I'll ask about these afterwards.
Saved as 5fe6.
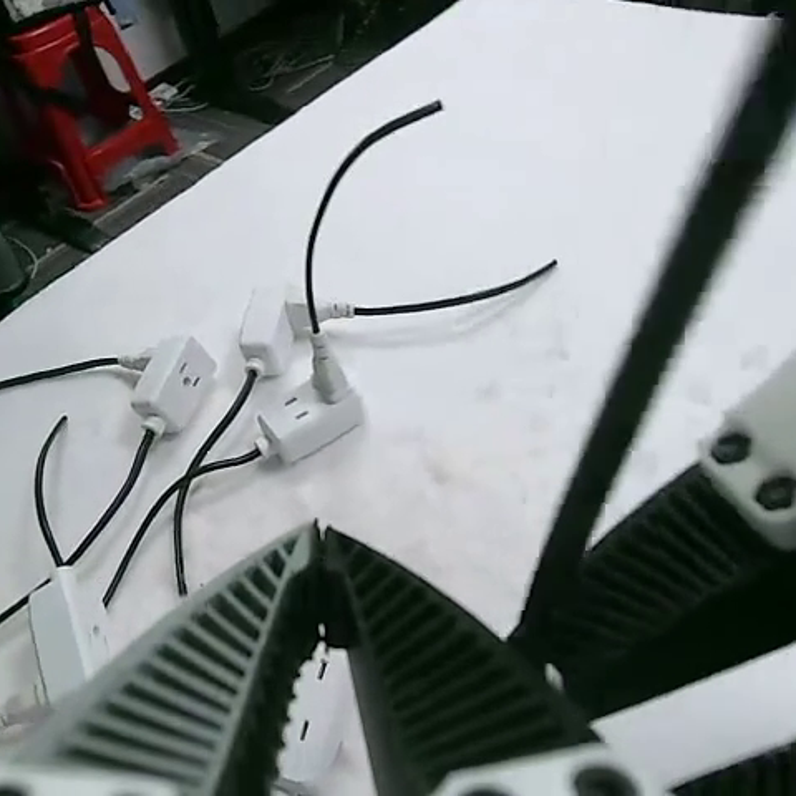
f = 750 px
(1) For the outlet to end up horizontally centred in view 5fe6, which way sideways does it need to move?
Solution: right
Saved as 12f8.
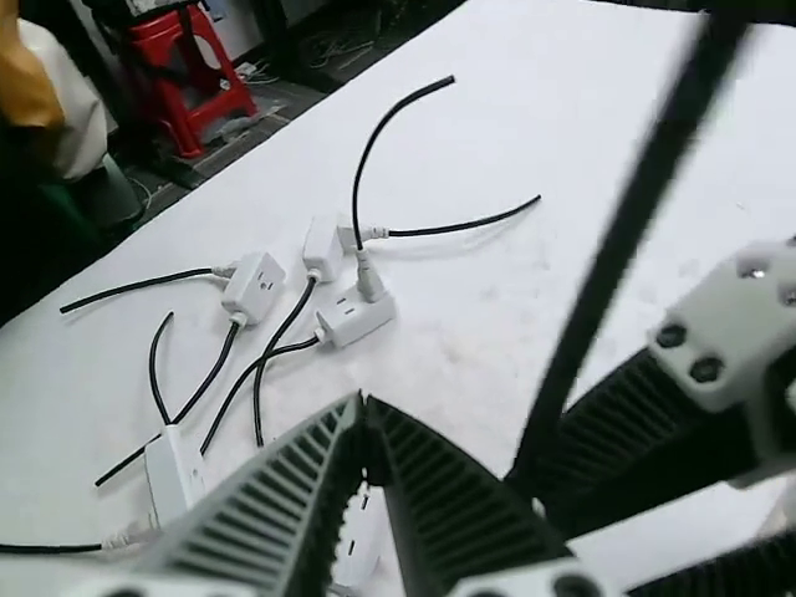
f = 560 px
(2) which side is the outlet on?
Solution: left
